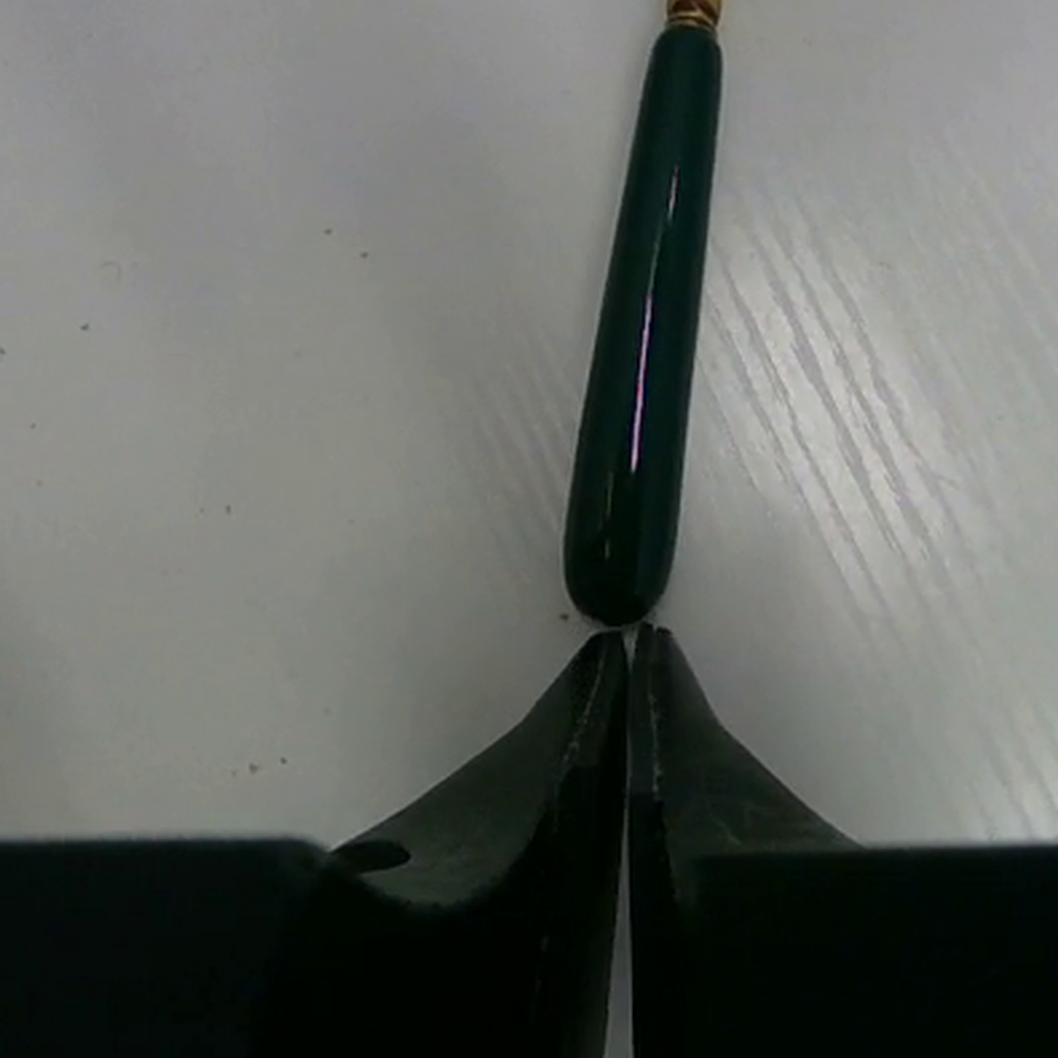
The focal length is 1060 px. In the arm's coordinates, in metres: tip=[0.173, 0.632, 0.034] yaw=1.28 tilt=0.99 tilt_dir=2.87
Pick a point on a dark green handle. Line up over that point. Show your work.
Dark green handle: pixel (646, 322)
Going straight down, the gripper lands at: (633, 653)
Error right in the image ~ 0.003 m
Error up in the image ~ 0.045 m
Image right, in the arm's axes = (cos(yaw), sin(yaw)) = (cos(1.28), sin(1.28)) = (0.287, 0.958)
Image up, in the arm's axes = (-sin(yaw), cos(yaw)) = (-0.958, 0.287)
Move = error right * image right + error up * image up = 0.003 * (0.287, 0.958) + 0.045 * (-0.958, 0.287) = (-0.042, 0.016) m
New position = tip + move = (0.173, 0.632) + (-0.042, 0.016) = (0.131, 0.648) m
Length of the move = sqrt((-0.042)**2 + 0.016**2) = 0.045 m
Lined up to begin with (within 0.02 m)? 0.045 >= 0.02, so no
